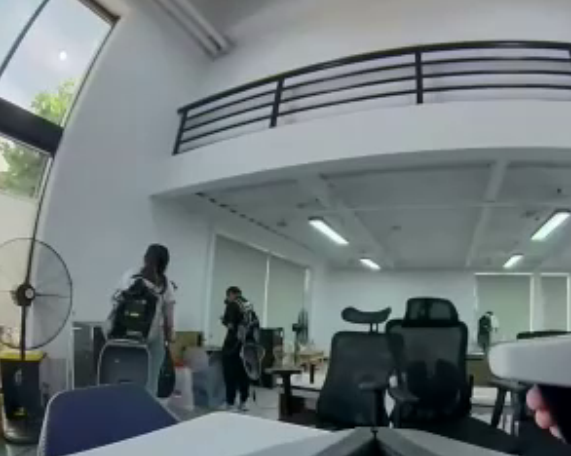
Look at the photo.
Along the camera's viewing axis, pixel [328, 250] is 5.74 m out.
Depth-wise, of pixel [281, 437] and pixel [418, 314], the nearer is pixel [281, 437].
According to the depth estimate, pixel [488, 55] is 2.39 m from the camera.
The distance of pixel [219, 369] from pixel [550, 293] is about 5.56 m.
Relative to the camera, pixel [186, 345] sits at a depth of 4.11 m.
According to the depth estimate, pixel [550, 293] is 3.63 m from the camera.
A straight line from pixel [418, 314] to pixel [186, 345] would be 3.61 m long.
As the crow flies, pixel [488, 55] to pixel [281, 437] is 3.55 m.
